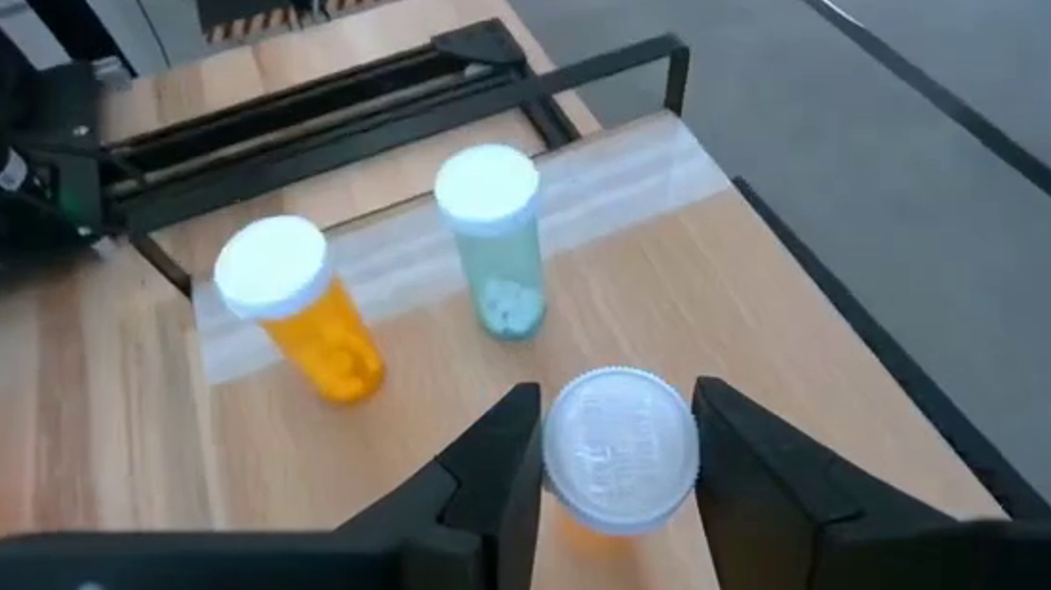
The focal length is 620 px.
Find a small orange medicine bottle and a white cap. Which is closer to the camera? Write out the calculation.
Small orange medicine bottle: at (275, 278), depth ≈ 14.1 cm
White cap: at (623, 452), depth ≈ 9.3 cm
Depths: 9.3 < 14.1
Answer: white cap
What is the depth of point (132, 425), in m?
0.350
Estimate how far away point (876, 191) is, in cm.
159.4
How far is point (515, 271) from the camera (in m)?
0.175
